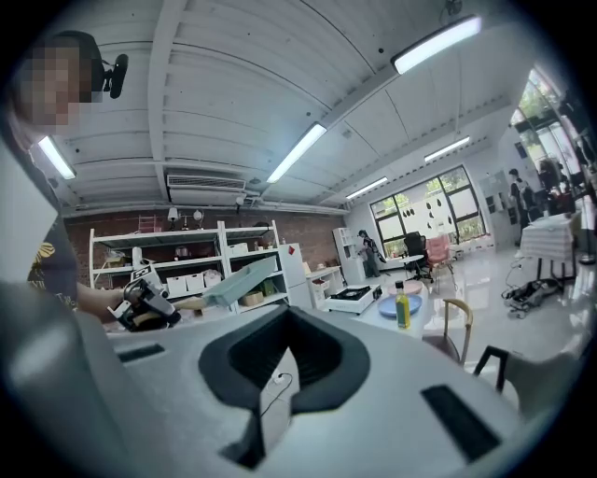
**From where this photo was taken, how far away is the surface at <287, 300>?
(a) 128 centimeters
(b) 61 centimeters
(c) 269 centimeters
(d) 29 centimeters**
c

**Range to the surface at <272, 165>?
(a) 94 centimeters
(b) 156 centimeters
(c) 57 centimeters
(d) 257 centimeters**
d

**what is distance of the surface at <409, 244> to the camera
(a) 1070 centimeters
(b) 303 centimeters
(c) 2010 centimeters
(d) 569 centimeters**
b

